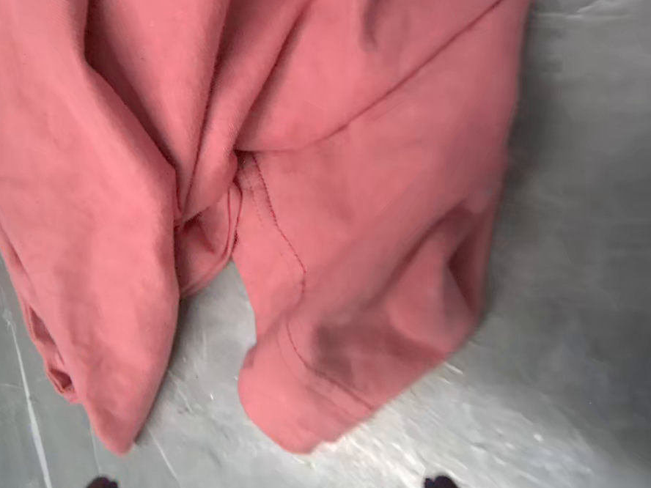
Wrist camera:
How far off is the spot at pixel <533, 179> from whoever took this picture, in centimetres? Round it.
About 17 centimetres.
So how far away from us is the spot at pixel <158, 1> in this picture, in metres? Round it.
Somewhere near 0.15 metres.
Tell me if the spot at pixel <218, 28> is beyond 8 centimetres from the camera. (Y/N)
Y
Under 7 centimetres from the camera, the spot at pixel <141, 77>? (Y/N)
N
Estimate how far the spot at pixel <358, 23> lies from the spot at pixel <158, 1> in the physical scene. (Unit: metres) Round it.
Estimated: 0.07 metres.
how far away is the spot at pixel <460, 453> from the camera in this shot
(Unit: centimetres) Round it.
Approximately 17 centimetres.
